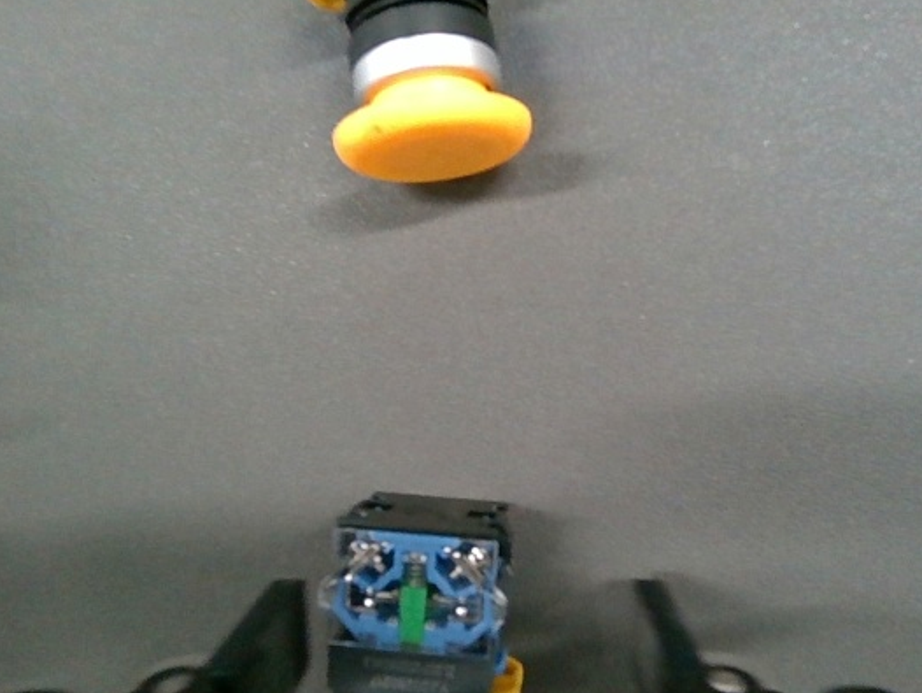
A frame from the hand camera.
<question>Check the length of the yellow-capped button located at (430, 125). Round it.</question>
<answer>About 4 centimeters.</answer>
<question>Before the grasp: does the yellow-capped button located at (430, 125) fit within a 4.4 centimeters grip aperture?</question>
<answer>yes</answer>
<question>How far away does the yellow-capped button located at (430, 125) sit from the point where this was shot? Round it.</question>
<answer>About 12 centimeters.</answer>
